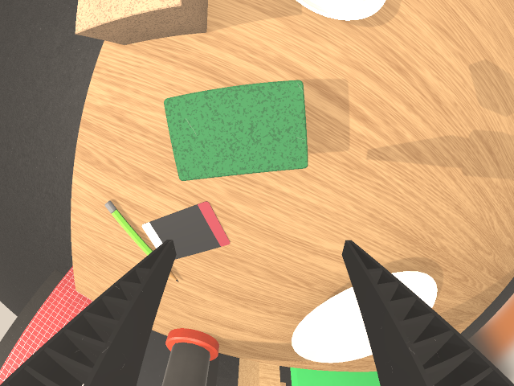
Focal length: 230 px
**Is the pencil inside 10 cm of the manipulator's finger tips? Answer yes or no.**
no

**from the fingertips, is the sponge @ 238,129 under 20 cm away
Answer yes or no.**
yes

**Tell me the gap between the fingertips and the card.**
15.4 cm

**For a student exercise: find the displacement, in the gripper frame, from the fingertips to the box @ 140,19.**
7.4 cm to the left, 11.6 cm up, 6.0 cm forward

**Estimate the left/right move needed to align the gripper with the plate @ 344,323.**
13.2 cm to the right

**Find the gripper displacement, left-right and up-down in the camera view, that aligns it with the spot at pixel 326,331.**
10.6 cm to the right, 26.2 cm down

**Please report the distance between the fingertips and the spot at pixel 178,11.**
13.8 cm

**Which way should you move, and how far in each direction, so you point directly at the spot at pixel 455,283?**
35.0 cm to the right, 20.2 cm down

